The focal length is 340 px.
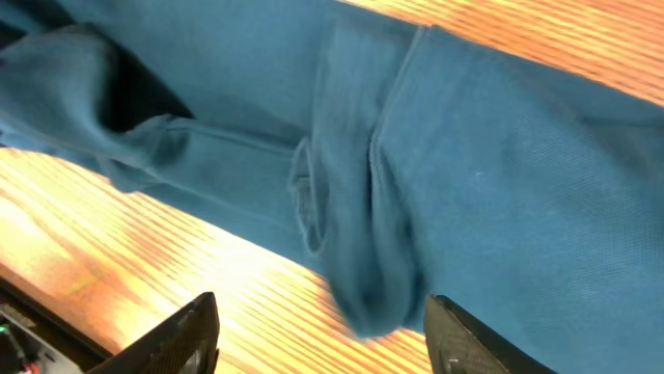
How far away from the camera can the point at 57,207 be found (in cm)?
30.4

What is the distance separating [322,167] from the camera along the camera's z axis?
19.7cm

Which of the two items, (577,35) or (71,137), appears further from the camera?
(71,137)

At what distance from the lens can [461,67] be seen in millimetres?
162

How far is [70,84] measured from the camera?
189 millimetres

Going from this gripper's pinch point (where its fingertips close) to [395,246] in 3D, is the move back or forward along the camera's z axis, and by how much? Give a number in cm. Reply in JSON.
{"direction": "forward", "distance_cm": 10.2}

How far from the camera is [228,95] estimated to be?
0.714ft

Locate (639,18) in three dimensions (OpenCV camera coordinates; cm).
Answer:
(13.3, -7.2, 14.4)

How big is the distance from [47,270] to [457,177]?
39.7 centimetres

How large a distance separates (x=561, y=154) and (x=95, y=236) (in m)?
0.35

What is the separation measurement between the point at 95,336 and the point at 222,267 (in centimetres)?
19.8

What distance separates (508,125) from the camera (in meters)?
0.16

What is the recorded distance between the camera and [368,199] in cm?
19.4

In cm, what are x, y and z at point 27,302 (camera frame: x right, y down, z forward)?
(-32.1, 12.4, 35.5)

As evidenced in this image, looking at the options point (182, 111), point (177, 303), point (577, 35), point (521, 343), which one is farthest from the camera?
point (177, 303)

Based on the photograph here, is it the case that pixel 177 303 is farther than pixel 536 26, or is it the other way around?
pixel 177 303

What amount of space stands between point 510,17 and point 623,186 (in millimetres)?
93

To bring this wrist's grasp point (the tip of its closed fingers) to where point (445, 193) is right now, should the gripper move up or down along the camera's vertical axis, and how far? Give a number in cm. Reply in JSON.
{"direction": "up", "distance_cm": 3.1}

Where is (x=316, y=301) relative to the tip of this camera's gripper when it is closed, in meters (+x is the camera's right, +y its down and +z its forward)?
(-0.008, 0.047, 0.143)

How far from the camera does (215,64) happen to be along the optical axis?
0.21 metres

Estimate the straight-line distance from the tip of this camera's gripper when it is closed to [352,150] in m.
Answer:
0.11

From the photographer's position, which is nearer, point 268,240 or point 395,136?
point 395,136

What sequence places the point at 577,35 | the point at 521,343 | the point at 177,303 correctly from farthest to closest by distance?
the point at 177,303 → the point at 521,343 → the point at 577,35

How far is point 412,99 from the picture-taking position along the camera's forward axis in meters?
0.17

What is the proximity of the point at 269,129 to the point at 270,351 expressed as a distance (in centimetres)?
17.5

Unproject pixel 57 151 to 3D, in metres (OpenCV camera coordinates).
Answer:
(-0.223, -0.029, 0.273)
